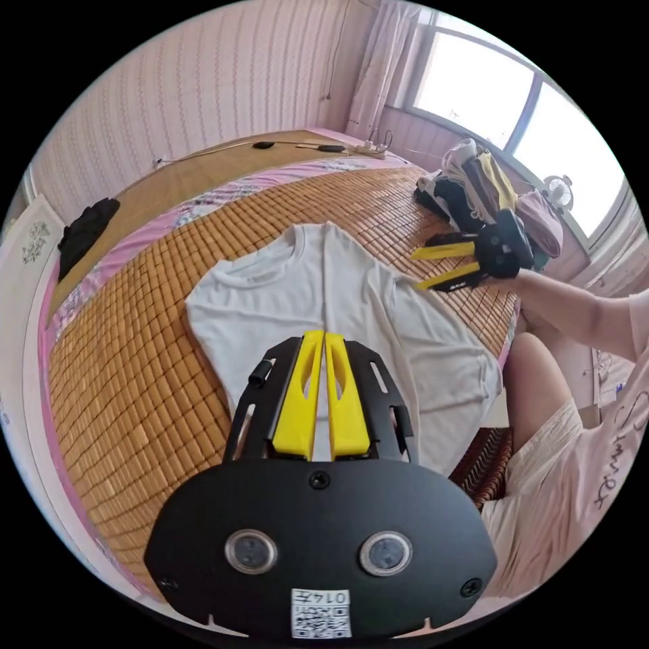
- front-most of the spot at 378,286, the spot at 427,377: The spot at 427,377
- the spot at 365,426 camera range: 6.7 centimetres
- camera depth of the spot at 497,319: 43.9 centimetres
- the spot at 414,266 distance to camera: 46.9 centimetres
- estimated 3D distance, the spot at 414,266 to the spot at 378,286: 15.1 centimetres
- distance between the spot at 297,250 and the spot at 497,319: 60.2 centimetres
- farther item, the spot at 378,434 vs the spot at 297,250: The spot at 297,250
